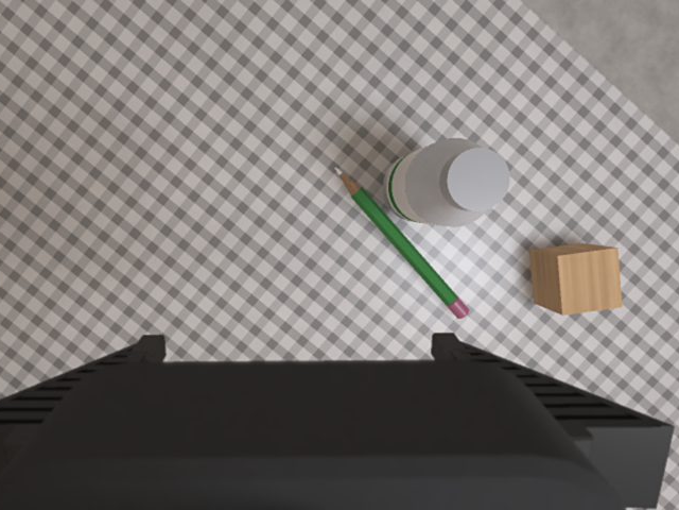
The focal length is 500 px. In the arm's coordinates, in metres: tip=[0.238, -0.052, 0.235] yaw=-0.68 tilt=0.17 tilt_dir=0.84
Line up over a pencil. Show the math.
Pencil: at (404, 247)
Spot straight below the gripper: (295, 262)
Gap right in the image ≈ 0.077 m
Gap up in the image ≈ 0.011 m
Image right, in the arm's axes = (cos(yaw), sin(yaw)) = (cos(-0.68), sin(-0.68)) = (0.778, -0.629)
Image up, in the arm's axes = (-sin(yaw), cos(yaw)) = (0.629, 0.778)
Move = gap right × image right + gap up × image up = 0.077 × (0.778, -0.629) + 0.011 × (0.629, 0.778) = (0.067, -0.040) m
New position = tip + move = (0.238, -0.052) + (0.067, -0.040) = (0.305, -0.092) m
Distance to move = √(0.067² + (-0.040)²) = 0.078 m
Lined up to begin with (within 0.02 m)? 0.078 ≥ 0.02, so no
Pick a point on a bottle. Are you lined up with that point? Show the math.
Bottle: at (446, 183)
Spot straight below the gripper: (295, 262)
Gap right in the image ≈ 0.072 m
Gap up in the image ≈ 0.051 m
Image right, in the arm's axes = (cos(yaw), sin(yaw)) = (cos(-0.68), sin(-0.68)) = (0.778, -0.629)
Image up, in the arm's axes = (-sin(yaw), cos(yaw)) = (0.629, 0.778)
Move = gap right × image right + gap up × image up = 0.072 × (0.778, -0.629) + 0.051 × (0.629, 0.778) = (0.088, -0.006) m
New position = tip + move = (0.238, -0.052) + (0.088, -0.006) = (0.326, -0.058) m
Distance to move = √(0.088² + (-0.006)²) = 0.088 m
Lined up (within 0.02 m)? 0.088 ≥ 0.02, so no
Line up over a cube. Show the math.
Cube: at (576, 278)
Spot straight below the gripper: (295, 262)
Gap right in the image ≈ 0.183 m
Gap up in the image ≈ -0.008 m
Image right, in the arm's axes = (cos(yaw), sin(yaw)) = (cos(-0.68), sin(-0.68)) = (0.778, -0.629)
Image up, in the arm's axes = (-sin(yaw), cos(yaw)) = (0.629, 0.778)
Move = gap right × image right + gap up × image up = 0.183 × (0.778, -0.629) + (-0.008) × (0.629, 0.778) = (0.137, -0.121) m
New position = tip + move = (0.238, -0.052) + (0.137, -0.121) = (0.375, -0.173) m
Distance to move = √(0.137² + (-0.121)²) = 0.183 m
Lined up to begin with (within 0.02 m)? 0.183 ≥ 0.02, so no
